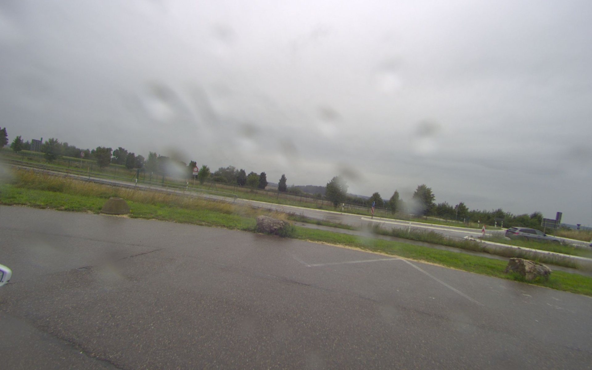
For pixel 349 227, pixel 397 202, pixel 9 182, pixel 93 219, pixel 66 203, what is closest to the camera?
pixel 93 219

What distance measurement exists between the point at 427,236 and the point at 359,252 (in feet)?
49.6

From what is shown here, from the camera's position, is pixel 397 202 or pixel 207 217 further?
pixel 397 202

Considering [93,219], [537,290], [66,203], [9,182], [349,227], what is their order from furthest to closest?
[349,227] → [9,182] → [66,203] → [93,219] → [537,290]

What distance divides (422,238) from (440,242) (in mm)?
1132

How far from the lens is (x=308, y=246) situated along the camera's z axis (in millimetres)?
7812

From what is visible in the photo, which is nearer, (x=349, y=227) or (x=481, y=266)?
(x=481, y=266)

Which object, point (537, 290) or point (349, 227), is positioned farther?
point (349, 227)

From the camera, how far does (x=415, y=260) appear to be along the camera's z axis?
7.87m

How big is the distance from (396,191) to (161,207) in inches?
2317

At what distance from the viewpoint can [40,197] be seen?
9025 mm

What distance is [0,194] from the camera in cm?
860

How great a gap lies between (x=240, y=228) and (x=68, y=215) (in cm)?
437

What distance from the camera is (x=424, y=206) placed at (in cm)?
4887

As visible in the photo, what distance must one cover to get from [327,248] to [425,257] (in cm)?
275

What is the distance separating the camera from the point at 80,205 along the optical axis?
8.96 metres

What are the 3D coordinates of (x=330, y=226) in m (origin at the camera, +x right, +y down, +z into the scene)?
(2.37, 2.25, 21.71)

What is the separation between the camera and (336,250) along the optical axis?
25.5 ft

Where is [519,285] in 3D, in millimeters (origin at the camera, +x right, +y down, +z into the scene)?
(4906, 1954, 6713)

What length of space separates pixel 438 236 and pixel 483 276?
1511 centimetres

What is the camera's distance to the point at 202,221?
9.51 m

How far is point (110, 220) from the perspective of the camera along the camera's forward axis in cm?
791

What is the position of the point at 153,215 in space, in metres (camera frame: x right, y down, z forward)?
(-4.46, 0.64, 9.40)
